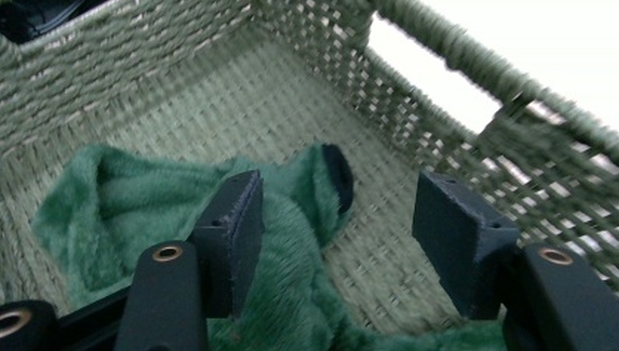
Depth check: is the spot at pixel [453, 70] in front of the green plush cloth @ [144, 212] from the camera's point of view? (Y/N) Y.
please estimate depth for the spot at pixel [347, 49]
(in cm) About 20.5 cm.
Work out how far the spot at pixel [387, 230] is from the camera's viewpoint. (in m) Maybe 0.210 m.
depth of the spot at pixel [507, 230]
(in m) 0.071 m from the camera.
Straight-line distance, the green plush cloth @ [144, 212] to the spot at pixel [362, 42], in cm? Looks like 17.6 cm.
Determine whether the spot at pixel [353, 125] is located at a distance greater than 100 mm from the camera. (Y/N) Y.
